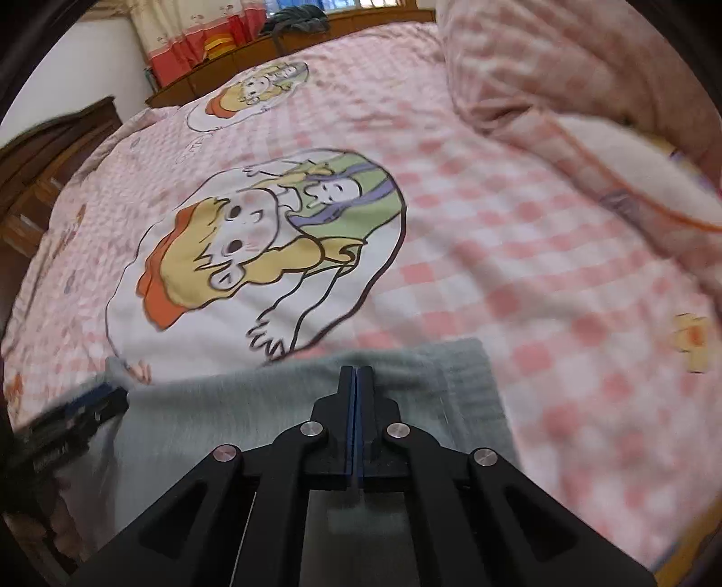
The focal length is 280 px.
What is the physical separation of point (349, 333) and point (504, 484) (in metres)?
0.106

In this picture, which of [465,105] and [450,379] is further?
[465,105]

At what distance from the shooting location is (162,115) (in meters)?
0.718

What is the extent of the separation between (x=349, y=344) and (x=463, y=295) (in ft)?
0.220

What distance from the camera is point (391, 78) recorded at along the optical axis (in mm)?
430

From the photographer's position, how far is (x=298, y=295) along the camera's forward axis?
16.7 cm

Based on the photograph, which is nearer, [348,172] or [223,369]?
[223,369]

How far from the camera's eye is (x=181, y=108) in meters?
0.602

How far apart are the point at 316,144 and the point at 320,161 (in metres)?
0.052

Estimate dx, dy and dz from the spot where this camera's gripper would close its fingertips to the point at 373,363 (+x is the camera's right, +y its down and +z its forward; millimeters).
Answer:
(4, -10, -11)

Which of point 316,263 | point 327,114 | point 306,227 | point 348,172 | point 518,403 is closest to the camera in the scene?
point 518,403

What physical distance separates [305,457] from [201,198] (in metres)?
0.325

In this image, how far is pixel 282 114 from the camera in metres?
0.427

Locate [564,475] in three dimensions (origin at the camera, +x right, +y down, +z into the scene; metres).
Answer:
(0.091, 0.077, 0.081)

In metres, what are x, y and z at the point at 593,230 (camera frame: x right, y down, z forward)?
(0.175, -0.055, 0.151)

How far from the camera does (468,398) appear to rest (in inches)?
4.04

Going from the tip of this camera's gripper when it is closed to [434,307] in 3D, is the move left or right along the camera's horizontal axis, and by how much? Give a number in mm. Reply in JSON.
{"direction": "right", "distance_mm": 37}

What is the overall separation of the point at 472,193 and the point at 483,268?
7.9 centimetres

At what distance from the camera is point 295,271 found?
0.587 ft

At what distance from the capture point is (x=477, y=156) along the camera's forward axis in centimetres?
20.8

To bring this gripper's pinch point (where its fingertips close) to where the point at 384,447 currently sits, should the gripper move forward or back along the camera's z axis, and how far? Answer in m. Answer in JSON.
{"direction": "back", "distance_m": 0.054}

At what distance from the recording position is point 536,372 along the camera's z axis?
0.365 ft

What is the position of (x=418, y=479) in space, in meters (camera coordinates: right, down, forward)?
(0.014, 0.043, 0.058)

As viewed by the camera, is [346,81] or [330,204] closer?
[330,204]

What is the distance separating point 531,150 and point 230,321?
29.1 centimetres

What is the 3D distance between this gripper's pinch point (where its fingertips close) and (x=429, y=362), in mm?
34

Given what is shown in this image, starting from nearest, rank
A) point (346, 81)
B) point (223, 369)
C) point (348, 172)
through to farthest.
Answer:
point (223, 369) < point (348, 172) < point (346, 81)
